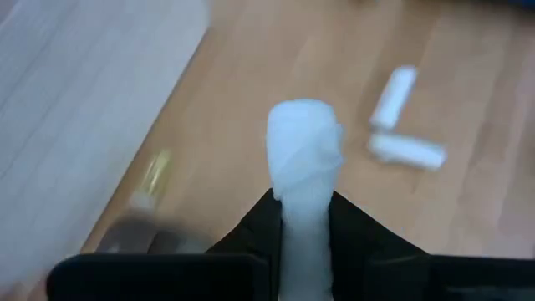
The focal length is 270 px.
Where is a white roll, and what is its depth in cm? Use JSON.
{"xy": [396, 92], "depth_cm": 33.6}
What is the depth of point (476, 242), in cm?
33.1
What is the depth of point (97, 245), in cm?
28.4
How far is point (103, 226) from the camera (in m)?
0.290
